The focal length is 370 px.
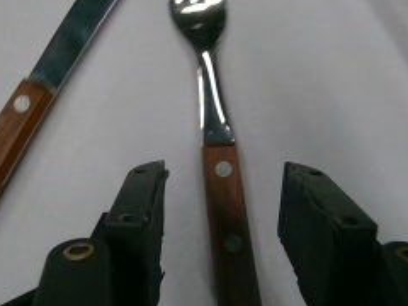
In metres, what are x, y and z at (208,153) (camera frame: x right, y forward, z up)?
(0.001, 0.140, 0.000)

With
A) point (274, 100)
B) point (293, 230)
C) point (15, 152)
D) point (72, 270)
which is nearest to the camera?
point (72, 270)

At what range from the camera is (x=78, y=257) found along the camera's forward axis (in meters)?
0.065

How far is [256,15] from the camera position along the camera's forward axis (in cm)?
15.9

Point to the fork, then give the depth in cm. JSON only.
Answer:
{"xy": [218, 170], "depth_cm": 13.9}

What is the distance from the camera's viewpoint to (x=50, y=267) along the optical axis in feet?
0.206

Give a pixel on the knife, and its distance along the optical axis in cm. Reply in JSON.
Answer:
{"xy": [9, 130], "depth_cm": 13.0}

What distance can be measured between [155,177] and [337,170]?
8.5 centimetres

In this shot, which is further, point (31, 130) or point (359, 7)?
point (359, 7)

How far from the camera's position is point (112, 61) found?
14.9cm

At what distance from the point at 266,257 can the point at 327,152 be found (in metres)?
0.048

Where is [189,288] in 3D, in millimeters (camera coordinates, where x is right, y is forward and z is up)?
(-5, 132, -49)

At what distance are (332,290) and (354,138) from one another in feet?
0.306

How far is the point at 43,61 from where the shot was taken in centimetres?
14.2

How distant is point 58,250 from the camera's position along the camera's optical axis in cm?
6.8

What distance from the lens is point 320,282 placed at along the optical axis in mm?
73

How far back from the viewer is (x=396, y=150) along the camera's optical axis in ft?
0.494

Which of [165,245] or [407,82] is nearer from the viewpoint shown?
[165,245]

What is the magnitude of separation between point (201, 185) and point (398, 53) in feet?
0.332
